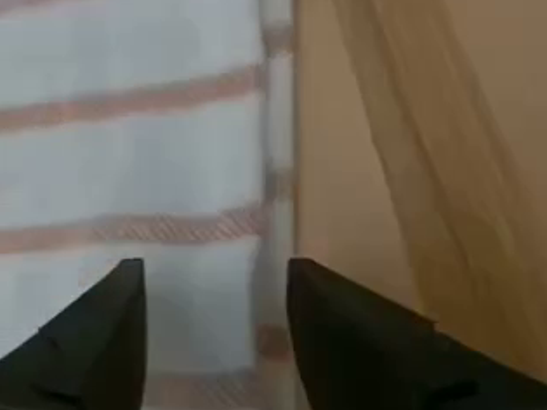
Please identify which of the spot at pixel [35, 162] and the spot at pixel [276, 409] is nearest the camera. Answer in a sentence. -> Of the spot at pixel [35, 162] and the spot at pixel [276, 409], nearest the camera position is the spot at pixel [276, 409].
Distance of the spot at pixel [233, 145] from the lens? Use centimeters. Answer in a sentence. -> Along the camera's viewing axis, the spot at pixel [233, 145] is 12.6 centimeters out.
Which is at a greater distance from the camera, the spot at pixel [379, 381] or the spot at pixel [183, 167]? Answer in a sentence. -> Ranking the spot at pixel [379, 381] and the spot at pixel [183, 167] by depth, the farther comes out as the spot at pixel [183, 167].
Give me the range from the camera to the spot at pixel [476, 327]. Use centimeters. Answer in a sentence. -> From the viewpoint of this photo, the spot at pixel [476, 327] is 11.6 centimeters away.
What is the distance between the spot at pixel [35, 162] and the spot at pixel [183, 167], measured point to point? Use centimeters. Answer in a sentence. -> As the crow flies, the spot at pixel [35, 162] to the spot at pixel [183, 167] is 4.3 centimeters.
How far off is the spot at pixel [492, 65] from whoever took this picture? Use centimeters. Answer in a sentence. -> The camera sees the spot at pixel [492, 65] at a depth of 12.3 centimeters.
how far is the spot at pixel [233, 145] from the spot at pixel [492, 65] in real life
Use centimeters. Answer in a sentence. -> Measured point to point, the spot at pixel [492, 65] and the spot at pixel [233, 145] are 5.4 centimeters apart.
